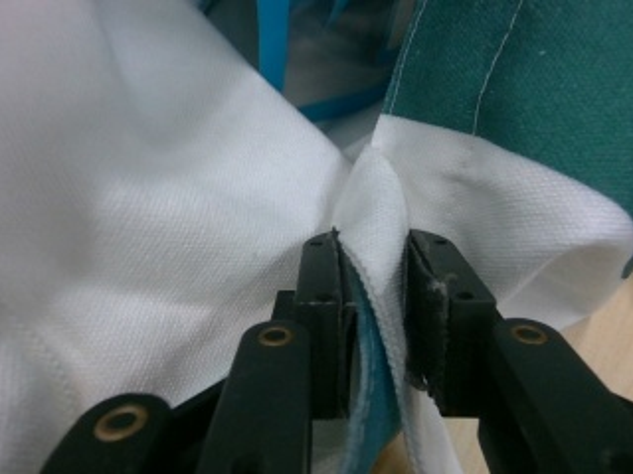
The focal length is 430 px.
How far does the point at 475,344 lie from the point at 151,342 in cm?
7.4

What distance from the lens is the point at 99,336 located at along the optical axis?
0.336 ft

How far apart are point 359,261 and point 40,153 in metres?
0.088

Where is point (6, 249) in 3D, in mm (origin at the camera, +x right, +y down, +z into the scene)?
(-73, 3, 105)

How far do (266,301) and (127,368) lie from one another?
0.039 m

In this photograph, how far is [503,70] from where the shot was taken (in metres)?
0.109

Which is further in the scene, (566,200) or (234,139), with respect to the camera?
(234,139)

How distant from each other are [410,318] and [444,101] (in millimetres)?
59

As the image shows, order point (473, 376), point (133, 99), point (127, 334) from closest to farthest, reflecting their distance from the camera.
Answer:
point (473, 376)
point (127, 334)
point (133, 99)

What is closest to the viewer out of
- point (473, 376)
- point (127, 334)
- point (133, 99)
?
point (473, 376)

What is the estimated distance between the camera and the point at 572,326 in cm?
14.0

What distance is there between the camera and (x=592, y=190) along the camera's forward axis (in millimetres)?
83

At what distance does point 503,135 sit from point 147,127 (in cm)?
10.4

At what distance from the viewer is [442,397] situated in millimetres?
76

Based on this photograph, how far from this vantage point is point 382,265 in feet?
0.299

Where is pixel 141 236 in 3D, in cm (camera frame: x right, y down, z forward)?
(-4.4, 0.0, 11.1)

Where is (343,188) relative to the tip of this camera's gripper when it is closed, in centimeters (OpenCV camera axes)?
(-0.7, -2.4, 2.9)

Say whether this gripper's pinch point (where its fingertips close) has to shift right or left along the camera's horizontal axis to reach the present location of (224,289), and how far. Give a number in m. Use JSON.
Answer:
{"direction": "left", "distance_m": 0.041}

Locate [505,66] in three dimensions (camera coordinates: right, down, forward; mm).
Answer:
(49, -44, 108)

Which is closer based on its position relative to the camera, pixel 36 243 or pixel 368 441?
pixel 368 441

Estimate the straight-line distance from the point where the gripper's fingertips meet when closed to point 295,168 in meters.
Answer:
0.051

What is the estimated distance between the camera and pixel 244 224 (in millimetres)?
121

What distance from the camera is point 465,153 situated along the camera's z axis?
0.324ft

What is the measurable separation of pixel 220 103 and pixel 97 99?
3.8 cm

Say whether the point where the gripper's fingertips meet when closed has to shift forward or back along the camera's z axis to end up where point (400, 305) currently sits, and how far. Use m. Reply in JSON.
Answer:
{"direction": "back", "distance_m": 0.021}

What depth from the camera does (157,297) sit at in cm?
11.2

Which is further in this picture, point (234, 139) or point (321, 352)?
point (234, 139)
